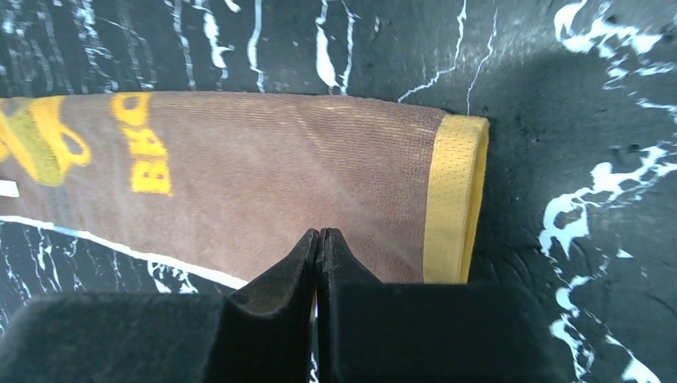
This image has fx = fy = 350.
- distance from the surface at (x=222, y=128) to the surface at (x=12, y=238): 409 mm.
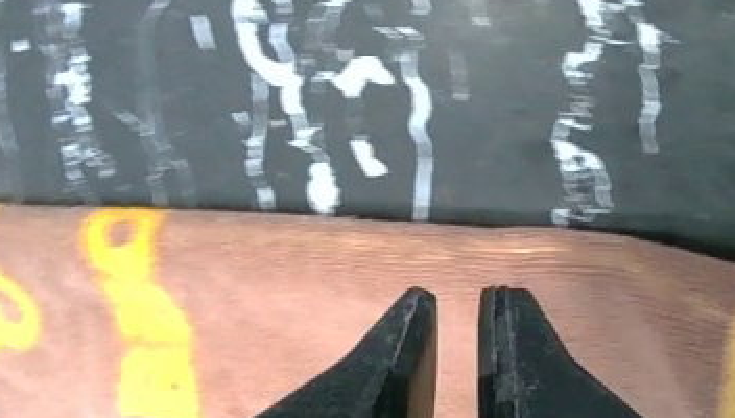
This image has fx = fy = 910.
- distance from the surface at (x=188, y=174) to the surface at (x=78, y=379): 98 mm.
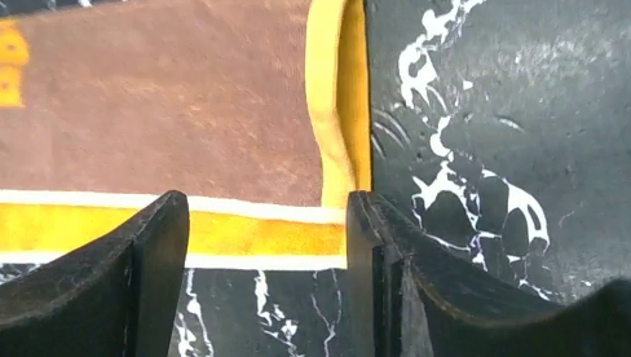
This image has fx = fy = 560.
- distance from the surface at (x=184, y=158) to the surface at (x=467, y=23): 150 mm.
